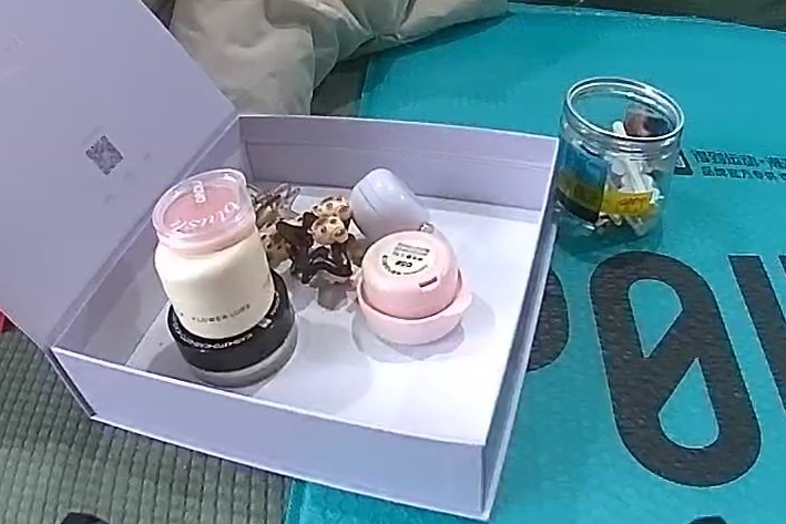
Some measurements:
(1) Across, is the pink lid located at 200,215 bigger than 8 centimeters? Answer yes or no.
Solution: No.
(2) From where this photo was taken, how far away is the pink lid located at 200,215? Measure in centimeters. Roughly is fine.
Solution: 30
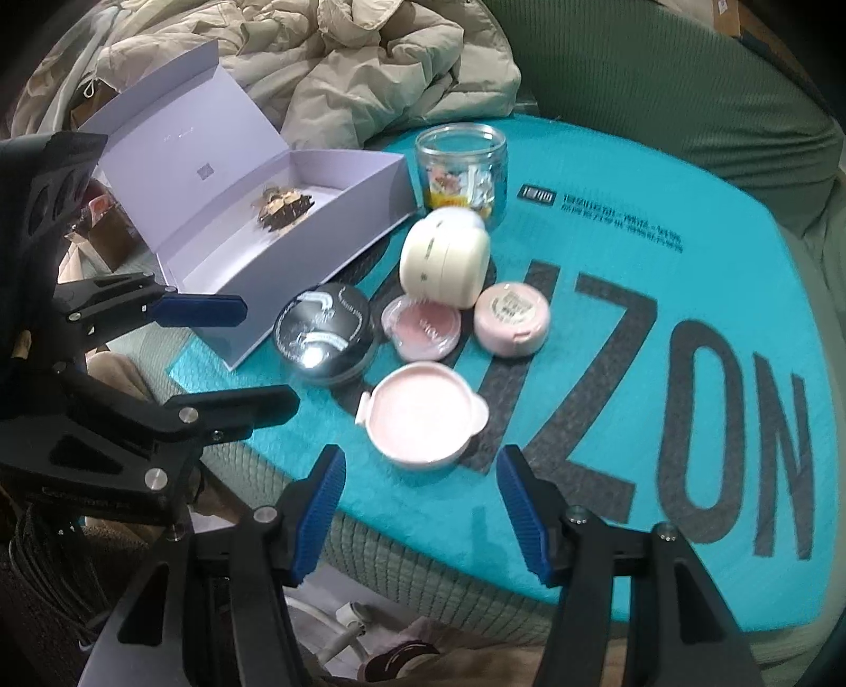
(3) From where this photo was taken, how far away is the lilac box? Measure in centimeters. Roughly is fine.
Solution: 26
